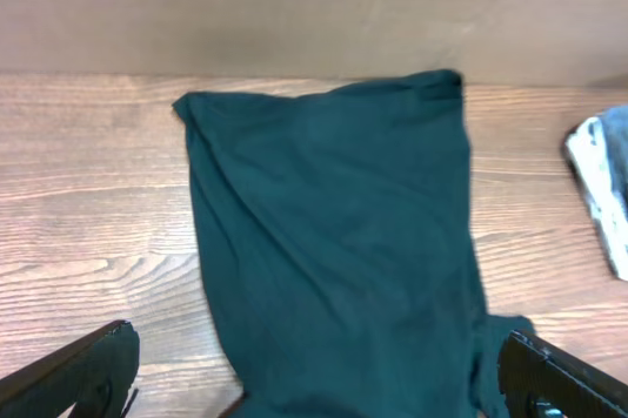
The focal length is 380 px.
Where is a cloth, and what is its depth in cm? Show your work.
Pixel: (360, 335)
Edge pixels: (202, 278), (469, 235)
Apparent size = √((469 - 202)² + (278 - 235)²) = 270 px
True size ≈ 37.6 cm
Distance from the camera = focal length × true size / apparent size = 380 × 37.6 / 270 = 52.9 cm
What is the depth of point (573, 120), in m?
0.663
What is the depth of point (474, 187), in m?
0.584
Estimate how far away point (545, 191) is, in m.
0.610
